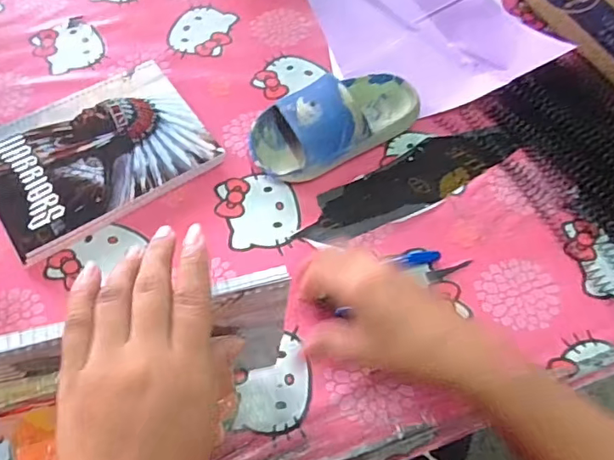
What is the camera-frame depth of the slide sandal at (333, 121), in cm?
49.4
